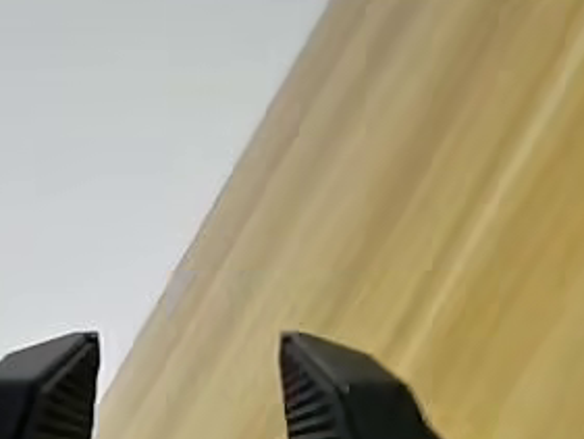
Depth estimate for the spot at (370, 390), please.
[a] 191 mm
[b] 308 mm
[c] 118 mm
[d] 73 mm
d

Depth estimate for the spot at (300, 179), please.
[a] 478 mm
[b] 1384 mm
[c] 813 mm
a

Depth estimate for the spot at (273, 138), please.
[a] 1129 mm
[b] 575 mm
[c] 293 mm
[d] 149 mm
b

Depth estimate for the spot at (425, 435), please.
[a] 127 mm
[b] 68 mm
b

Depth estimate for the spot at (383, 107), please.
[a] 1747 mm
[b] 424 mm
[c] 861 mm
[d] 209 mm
b

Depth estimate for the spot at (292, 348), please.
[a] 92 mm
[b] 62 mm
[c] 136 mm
a

